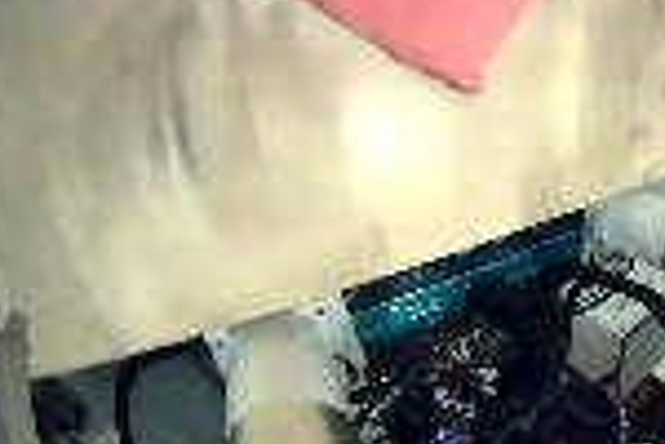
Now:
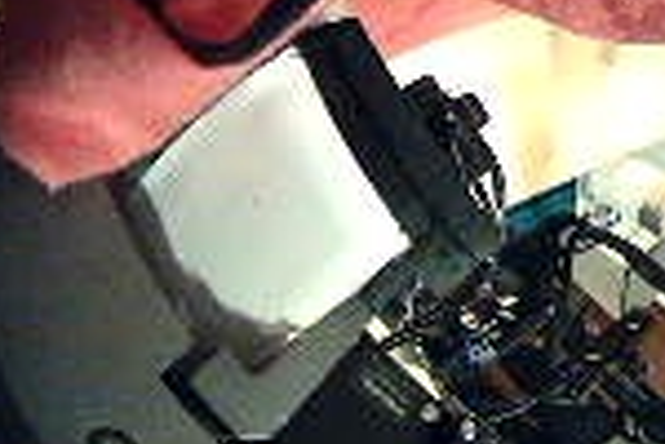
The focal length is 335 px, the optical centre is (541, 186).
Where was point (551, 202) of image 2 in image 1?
[553, 243]
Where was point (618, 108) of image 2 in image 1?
[635, 127]
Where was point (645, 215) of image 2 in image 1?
out of view
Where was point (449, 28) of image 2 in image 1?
out of view
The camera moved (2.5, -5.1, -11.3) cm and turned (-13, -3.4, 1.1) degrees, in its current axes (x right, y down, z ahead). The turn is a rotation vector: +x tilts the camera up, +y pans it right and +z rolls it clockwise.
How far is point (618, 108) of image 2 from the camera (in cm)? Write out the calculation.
Same point in image 1: (635, 127)
Lens distortion: small
With the camera's turn undone = (635, 127) rotated by (13, 3.4, -1.1) degrees = (662, 40)
Disparity in y = 40 - 108 = -68 px
Pixels from centre = 40 - 186 = -146 px
Depth = (focal length * move down - pixels from centre * move ahead) / disparity = (335 * (-5.1) - (-146) * (-11.3)) / (-68) = (-1708.5 - 1649.8) / (-68) = -3358.3 / (-68) = 49.4 cm
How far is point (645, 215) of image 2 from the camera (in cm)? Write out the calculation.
Same point in image 1: out of view, so can't triangulate
Estimated depth ~ 50.7 cm
